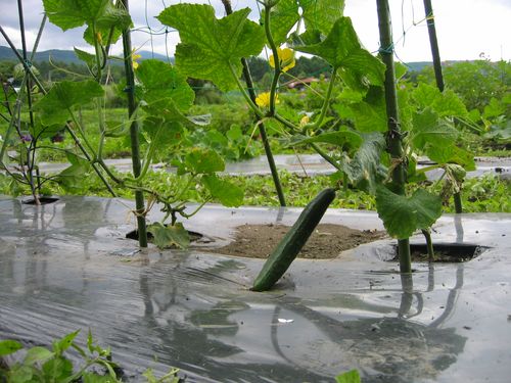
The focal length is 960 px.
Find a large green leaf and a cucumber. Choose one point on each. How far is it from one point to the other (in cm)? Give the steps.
Large green leaf: pixel (213, 42), depth ≈ 162.7 cm
Cucumber: pixel (293, 241), depth ≈ 163.4 cm
Offset in the image plane ≈ 36.4 cm
Depth offset = 163.4 − 162.7 = 0.7 cm
Total distance = √(offset in the image plane² + depth offset²) = √(36.4² + 0.7²) = 36.4 cm
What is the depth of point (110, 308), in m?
1.53
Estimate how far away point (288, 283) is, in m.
1.67
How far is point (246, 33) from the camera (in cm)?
161.9
